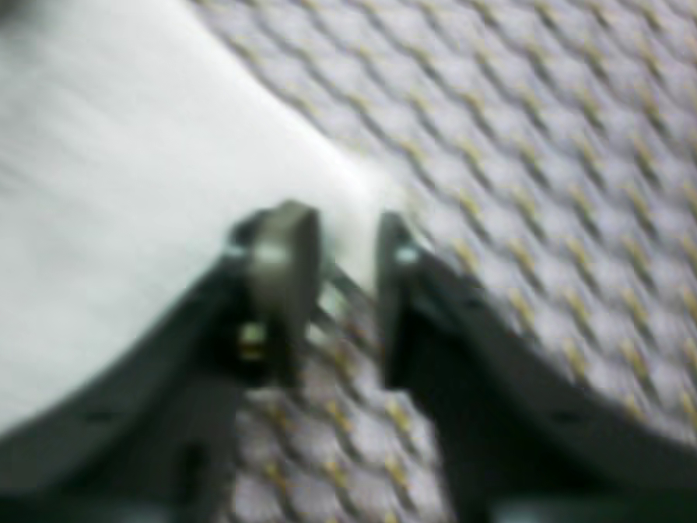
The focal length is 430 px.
Estimate the distance from the camera to the point at x=70, y=183. [inches] Roughly is fine. Answer in JSON.
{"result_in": 8}
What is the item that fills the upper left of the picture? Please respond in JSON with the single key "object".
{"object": "white cloth-like sheet"}
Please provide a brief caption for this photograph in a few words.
Gripper at a white sheet's edge
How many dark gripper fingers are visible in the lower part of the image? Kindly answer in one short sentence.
Two dark gripper fingers are visible.
